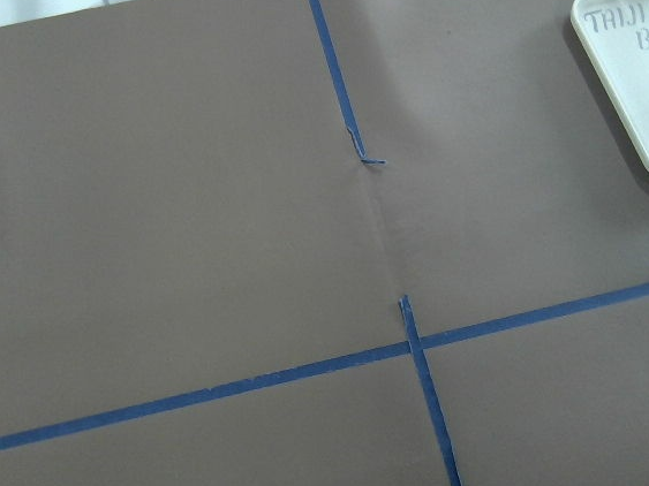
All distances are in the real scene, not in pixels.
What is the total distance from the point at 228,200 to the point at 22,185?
0.187m

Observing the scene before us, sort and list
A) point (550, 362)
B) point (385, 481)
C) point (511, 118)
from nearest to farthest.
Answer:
point (385, 481) → point (550, 362) → point (511, 118)

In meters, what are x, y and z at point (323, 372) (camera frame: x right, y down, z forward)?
(-0.001, 0.102, 0.423)

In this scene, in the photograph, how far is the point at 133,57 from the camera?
0.518 meters

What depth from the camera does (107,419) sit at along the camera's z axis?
0.411 metres

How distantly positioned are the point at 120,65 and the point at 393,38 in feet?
0.880

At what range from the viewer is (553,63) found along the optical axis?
515 mm

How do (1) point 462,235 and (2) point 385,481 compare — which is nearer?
(2) point 385,481

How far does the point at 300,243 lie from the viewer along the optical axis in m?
0.457

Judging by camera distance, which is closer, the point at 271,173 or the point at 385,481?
the point at 385,481

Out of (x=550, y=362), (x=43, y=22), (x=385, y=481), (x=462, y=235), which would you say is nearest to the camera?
(x=385, y=481)

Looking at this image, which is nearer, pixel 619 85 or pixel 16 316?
pixel 16 316

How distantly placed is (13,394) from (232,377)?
0.172 m

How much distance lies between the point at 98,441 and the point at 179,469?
2.59 inches

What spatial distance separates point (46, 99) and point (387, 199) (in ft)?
1.105

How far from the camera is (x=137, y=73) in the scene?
1.682ft

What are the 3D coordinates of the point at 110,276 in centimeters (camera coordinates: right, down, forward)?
(-18.0, 2.9, 44.7)

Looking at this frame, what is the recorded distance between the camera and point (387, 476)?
398mm

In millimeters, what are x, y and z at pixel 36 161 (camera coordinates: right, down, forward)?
(-263, -74, 482)

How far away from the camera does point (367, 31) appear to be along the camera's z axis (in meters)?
0.528

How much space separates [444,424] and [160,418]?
21.6 centimetres

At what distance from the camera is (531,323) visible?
435mm

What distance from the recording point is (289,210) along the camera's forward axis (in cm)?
46.7
